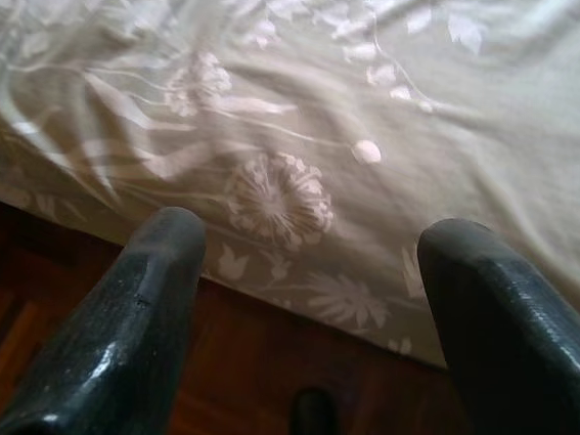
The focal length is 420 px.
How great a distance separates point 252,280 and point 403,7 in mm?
287

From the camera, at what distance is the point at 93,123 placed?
1.107 feet

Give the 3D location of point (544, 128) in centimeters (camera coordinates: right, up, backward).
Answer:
(20.1, 7.0, -32.7)

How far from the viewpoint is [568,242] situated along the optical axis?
0.981 ft

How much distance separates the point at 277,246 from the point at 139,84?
176mm

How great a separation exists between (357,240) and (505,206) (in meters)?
0.11

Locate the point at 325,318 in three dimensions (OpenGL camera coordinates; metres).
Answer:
(0.036, -0.103, -0.425)

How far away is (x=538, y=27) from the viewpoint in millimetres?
361

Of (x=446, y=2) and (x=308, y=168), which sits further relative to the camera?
(x=446, y=2)

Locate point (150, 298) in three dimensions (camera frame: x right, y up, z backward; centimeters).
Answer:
(-2.1, -1.2, -6.3)

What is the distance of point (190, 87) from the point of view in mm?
337

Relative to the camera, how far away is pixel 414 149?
1.051 ft

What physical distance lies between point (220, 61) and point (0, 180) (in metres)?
0.27

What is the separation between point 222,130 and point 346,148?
98 mm

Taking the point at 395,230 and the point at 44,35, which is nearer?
the point at 395,230

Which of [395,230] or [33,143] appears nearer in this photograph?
[395,230]

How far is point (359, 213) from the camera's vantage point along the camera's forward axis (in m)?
0.31

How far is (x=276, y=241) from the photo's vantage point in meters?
0.34

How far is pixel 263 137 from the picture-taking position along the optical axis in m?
0.32

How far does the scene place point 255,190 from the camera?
1.060 ft

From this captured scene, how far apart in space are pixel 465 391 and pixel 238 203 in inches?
10.31
